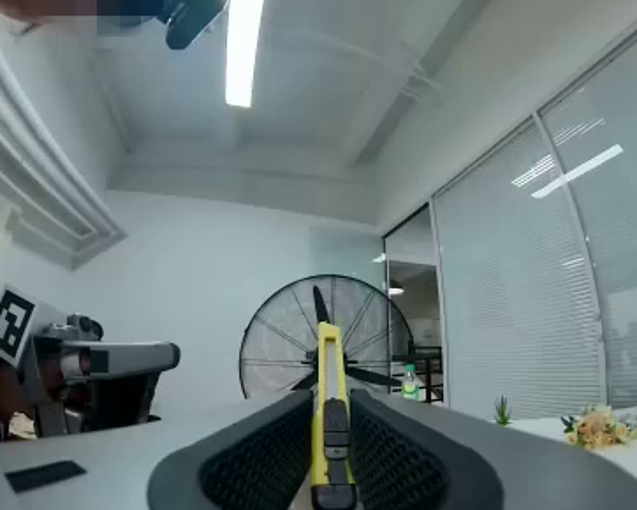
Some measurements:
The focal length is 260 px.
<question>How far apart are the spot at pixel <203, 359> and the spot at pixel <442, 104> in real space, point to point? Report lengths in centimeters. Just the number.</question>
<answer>317</answer>
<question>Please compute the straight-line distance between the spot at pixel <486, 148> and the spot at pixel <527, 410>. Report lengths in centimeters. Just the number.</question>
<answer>169</answer>
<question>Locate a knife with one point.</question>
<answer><326, 414></answer>
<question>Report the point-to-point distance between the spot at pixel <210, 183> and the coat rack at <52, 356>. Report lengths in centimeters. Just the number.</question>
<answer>not in this picture</answer>
